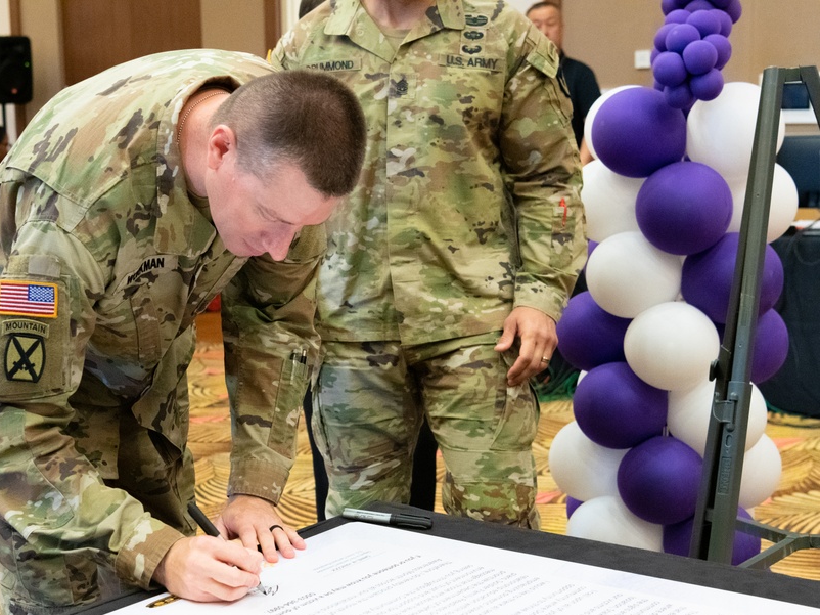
To pick up the white balloon at pixel (727, 130), how wide is it across?
0.7 ft

What's the biggest dimension of the black marker pen at pixel (389, 518)?
0.5 ft

the purple balloon at pixel (721, 277), width
0.7 ft

Order the purple balloon at pixel (721, 277) and the black marker pen at pixel (389, 518) by distance to the camera: which is closest?
the black marker pen

